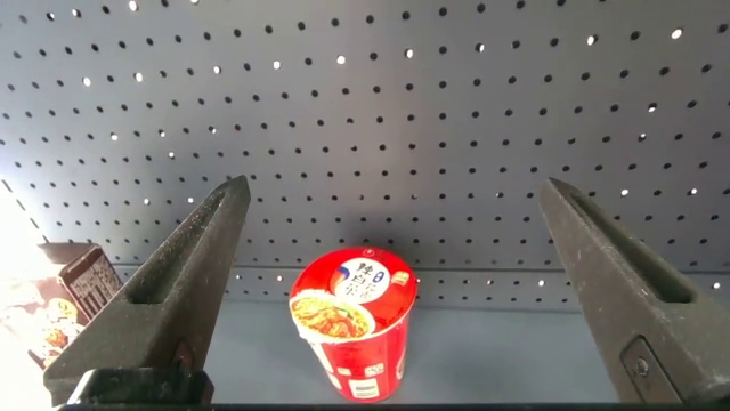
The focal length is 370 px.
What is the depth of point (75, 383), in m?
0.062
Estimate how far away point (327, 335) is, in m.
0.258
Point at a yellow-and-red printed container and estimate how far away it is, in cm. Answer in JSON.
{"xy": [354, 290], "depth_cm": 29.3}
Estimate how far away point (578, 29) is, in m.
0.249
